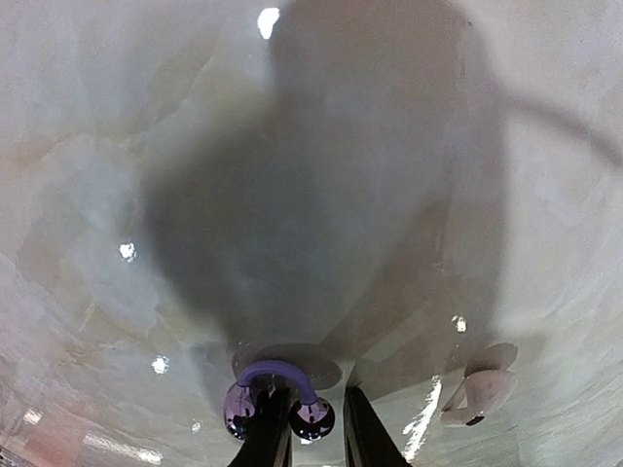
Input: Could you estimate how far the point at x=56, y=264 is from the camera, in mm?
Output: 73 millimeters
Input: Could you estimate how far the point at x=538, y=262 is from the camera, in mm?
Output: 68 millimeters
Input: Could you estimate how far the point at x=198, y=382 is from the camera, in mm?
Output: 93 millimeters
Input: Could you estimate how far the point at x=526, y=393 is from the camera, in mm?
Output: 96 millimeters
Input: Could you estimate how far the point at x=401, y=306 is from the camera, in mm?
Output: 75 millimeters
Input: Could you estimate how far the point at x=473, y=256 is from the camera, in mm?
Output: 67 millimeters
